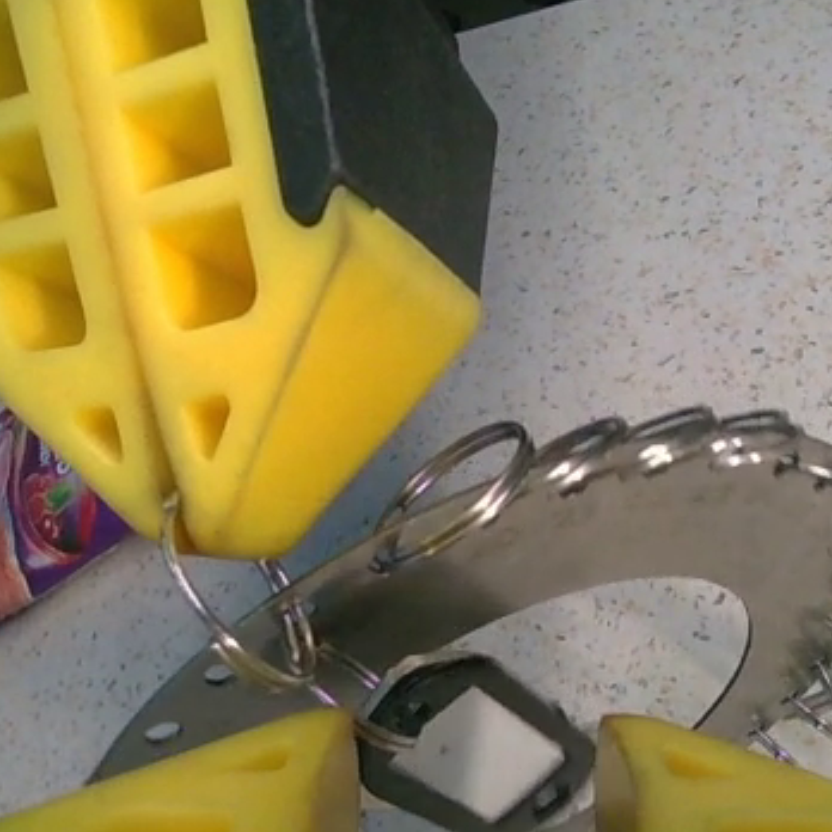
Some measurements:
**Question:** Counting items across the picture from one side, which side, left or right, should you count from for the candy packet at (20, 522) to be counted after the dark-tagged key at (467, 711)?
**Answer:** right

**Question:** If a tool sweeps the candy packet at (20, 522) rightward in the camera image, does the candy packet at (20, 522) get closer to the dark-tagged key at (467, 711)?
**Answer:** yes

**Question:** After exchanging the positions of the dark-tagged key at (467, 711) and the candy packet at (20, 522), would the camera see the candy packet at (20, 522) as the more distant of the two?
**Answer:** no

